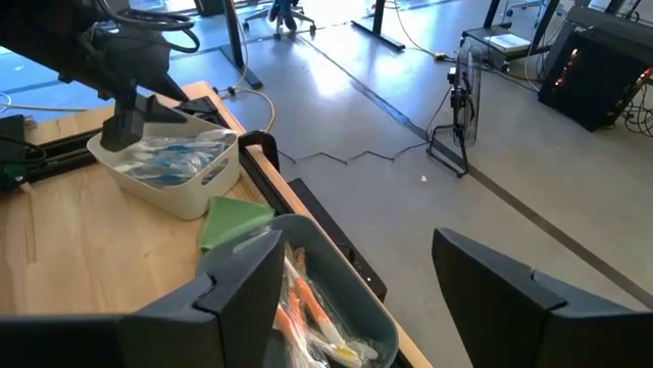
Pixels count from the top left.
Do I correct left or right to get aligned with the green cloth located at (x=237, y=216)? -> left
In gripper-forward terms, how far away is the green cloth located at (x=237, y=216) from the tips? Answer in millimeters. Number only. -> 338
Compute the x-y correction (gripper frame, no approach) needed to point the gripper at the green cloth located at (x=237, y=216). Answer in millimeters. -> 151 to the left / 157 down
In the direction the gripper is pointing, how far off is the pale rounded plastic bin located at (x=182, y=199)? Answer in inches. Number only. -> 12.7
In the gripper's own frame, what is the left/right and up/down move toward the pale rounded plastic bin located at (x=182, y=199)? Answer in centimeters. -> 22.0 to the left / 12.5 down
